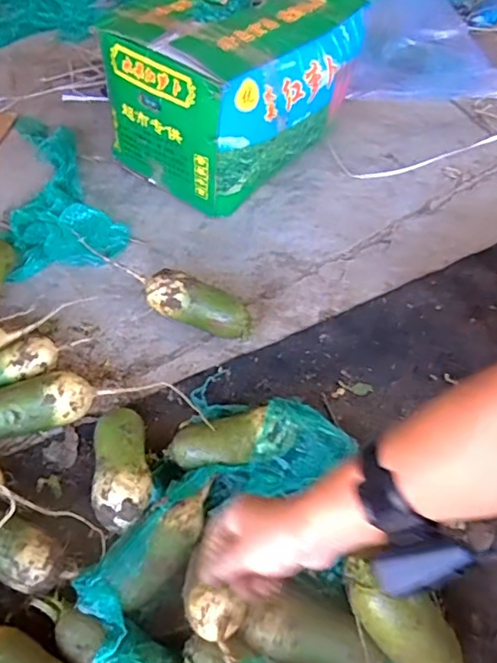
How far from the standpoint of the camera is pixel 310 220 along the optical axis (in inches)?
39.92

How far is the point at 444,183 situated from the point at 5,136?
91.0 centimetres

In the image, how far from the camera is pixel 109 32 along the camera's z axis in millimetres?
837

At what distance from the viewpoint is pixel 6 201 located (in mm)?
979

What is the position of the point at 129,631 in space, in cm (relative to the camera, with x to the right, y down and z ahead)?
(-11.9, 29.3, 53.9)

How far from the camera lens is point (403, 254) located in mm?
974

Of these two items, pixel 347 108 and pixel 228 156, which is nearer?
pixel 228 156

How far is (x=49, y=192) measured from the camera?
0.967 meters

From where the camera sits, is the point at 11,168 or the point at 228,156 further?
the point at 11,168

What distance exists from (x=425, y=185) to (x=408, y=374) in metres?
0.443

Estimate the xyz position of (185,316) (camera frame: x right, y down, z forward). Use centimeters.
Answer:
(-9.8, -2.5, 82.2)

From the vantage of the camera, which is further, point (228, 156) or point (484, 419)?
point (228, 156)

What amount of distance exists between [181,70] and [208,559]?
2.236ft

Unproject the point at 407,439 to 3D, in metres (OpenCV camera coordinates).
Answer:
(0.118, 0.080, 0.424)

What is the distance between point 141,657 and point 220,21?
91.9cm

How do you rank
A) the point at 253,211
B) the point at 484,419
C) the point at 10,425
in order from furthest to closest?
the point at 253,211 > the point at 10,425 > the point at 484,419

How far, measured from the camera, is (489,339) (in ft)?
2.896

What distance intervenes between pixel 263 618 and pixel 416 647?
14.6cm

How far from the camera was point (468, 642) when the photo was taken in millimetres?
633

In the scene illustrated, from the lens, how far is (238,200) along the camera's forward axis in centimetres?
99.4

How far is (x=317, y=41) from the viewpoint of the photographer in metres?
0.886

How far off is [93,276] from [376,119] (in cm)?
74.0

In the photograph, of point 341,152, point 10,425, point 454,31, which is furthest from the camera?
point 454,31
